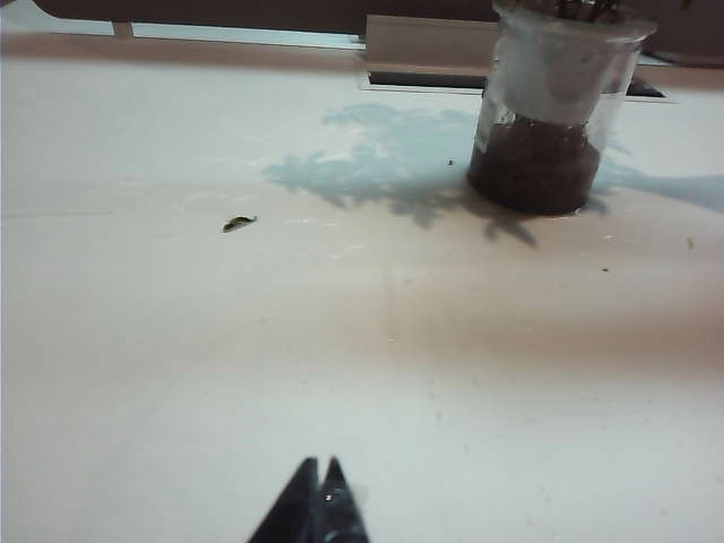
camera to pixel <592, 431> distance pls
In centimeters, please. 25.2 centimeters
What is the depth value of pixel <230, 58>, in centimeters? 65.2 centimeters
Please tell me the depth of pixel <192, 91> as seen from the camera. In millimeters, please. 559 millimeters
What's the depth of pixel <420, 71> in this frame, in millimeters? 666 millimeters
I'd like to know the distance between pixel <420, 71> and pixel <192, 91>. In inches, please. 11.2 inches
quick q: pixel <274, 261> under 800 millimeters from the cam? yes
